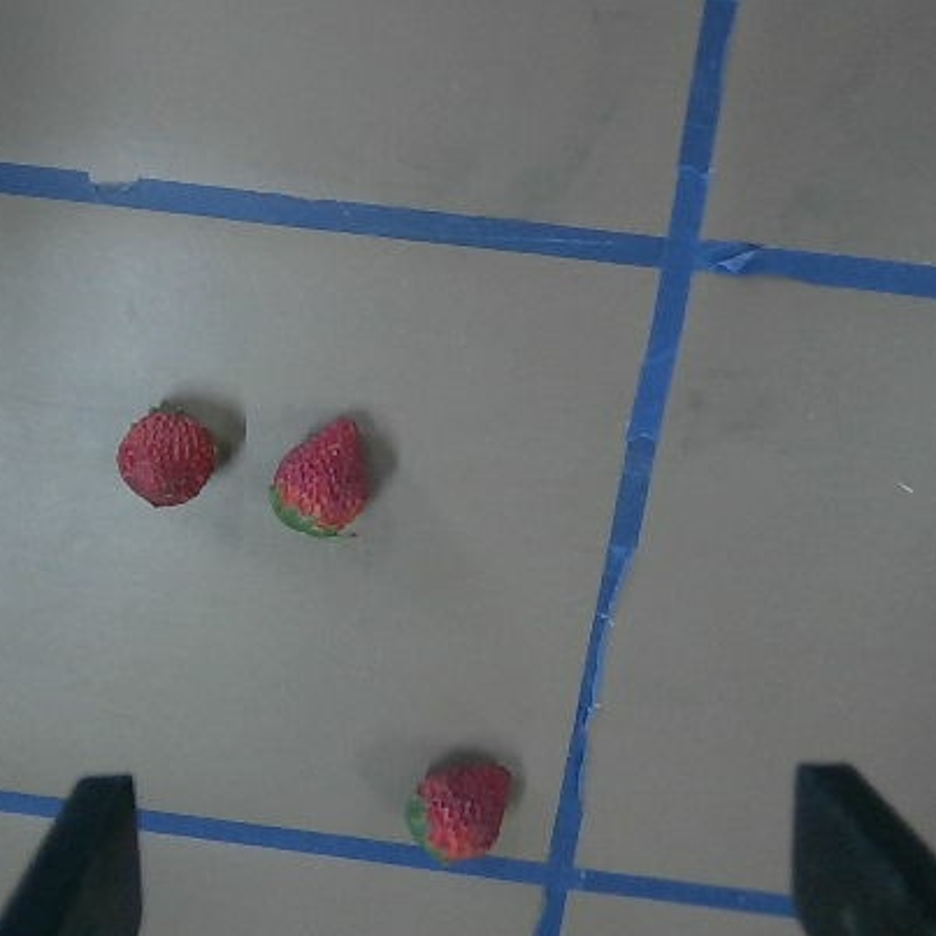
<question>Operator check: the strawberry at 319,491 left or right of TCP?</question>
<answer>Left, no doubt.</answer>
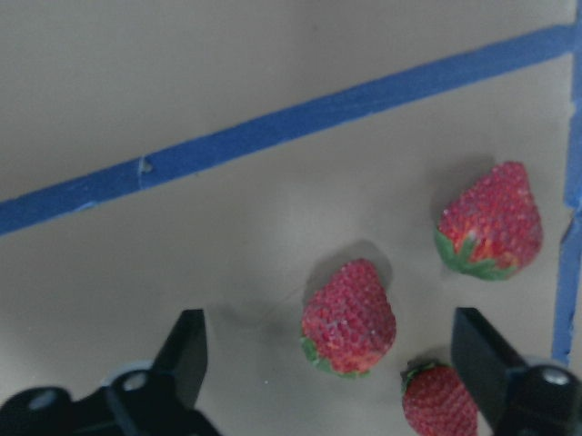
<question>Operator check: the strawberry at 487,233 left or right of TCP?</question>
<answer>Right, no doubt.</answer>
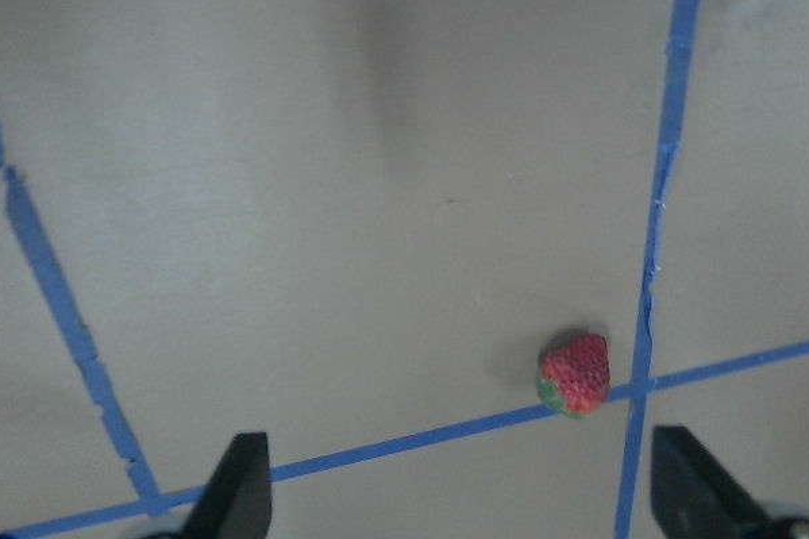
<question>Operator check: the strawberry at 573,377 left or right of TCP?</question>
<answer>Right, no doubt.</answer>
